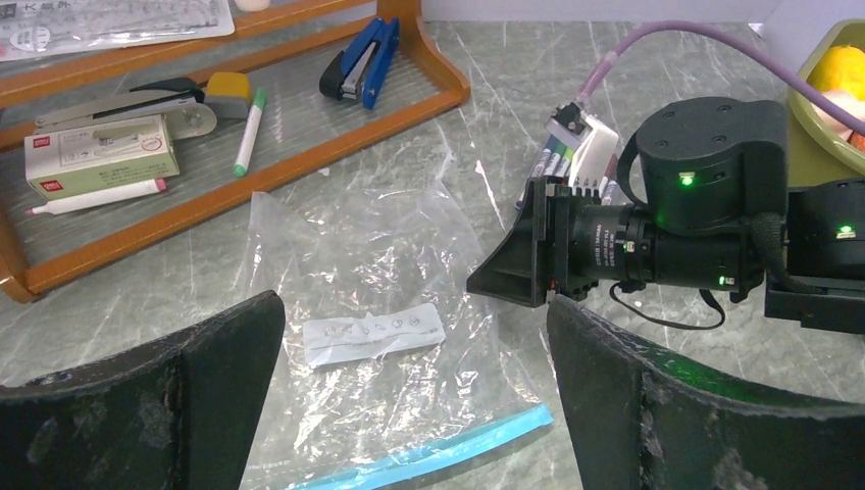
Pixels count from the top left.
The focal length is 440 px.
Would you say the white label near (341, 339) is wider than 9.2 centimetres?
No.
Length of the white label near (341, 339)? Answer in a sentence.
It comes to about 12.5 centimetres.
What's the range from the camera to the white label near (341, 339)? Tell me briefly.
Close to 39.2 centimetres.
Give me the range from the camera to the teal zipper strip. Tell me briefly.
Somewhere near 34.9 centimetres.
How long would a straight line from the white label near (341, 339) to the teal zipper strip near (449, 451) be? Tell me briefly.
Straight line: 13.2 centimetres.
